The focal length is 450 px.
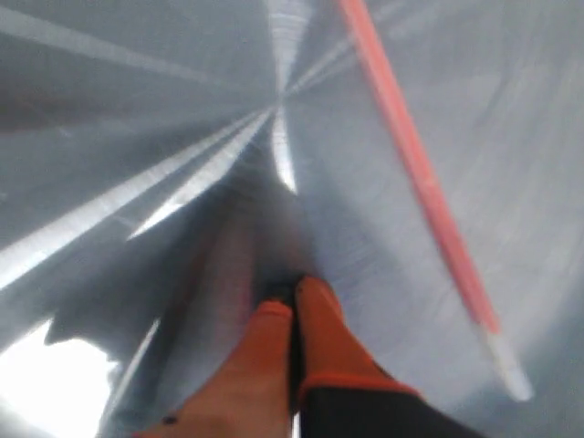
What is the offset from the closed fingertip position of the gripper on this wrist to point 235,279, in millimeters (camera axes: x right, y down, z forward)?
(-17, -12, 6)

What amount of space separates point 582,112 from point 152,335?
135mm

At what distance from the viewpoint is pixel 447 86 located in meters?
0.123

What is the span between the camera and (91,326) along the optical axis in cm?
12.1

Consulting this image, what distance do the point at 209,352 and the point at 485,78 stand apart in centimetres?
10.7

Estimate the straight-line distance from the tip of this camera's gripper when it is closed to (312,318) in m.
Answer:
0.027

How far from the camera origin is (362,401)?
0.218ft

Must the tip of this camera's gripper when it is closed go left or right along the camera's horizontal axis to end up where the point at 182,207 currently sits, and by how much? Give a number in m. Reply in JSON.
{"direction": "left", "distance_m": 0.032}

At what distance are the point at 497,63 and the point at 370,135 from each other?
0.039 metres

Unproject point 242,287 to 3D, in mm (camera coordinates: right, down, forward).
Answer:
(-14, 25, 127)

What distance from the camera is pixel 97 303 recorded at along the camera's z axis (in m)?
0.122

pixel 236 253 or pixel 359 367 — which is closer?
pixel 359 367

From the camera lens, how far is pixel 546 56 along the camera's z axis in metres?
0.124

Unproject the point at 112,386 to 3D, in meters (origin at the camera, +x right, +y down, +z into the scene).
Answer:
(-0.047, 0.050, 0.121)

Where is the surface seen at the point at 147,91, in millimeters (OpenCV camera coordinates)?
(-36, -28, 115)

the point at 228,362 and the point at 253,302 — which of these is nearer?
the point at 228,362

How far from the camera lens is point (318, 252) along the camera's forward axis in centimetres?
13.1

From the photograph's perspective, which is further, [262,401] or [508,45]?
[508,45]

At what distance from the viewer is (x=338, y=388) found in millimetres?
70

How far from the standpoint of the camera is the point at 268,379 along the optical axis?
2.91 inches

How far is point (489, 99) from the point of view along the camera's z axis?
0.124 m

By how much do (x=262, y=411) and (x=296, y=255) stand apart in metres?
0.067

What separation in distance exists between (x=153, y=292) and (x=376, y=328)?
65 millimetres

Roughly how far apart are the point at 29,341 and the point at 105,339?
0.018 metres
